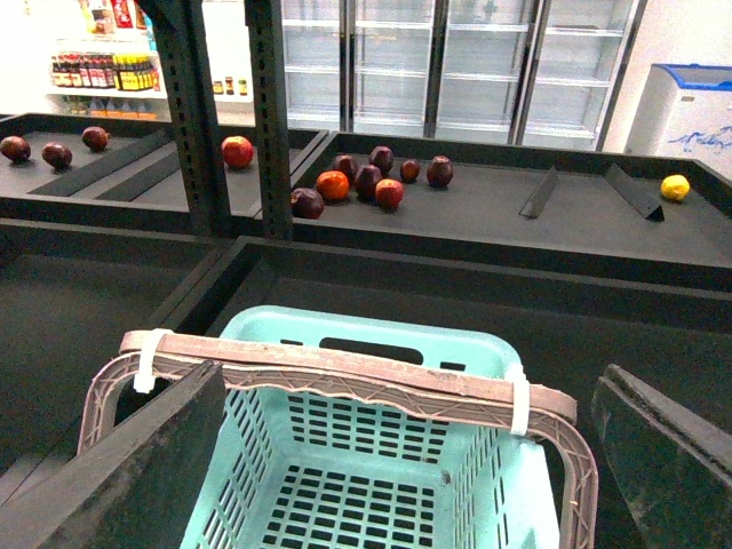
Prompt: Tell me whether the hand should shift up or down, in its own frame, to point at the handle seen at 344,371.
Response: Down.

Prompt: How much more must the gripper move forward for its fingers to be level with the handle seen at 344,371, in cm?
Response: Approximately 12.4 cm.

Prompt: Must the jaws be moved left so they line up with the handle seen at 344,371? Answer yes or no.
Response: yes

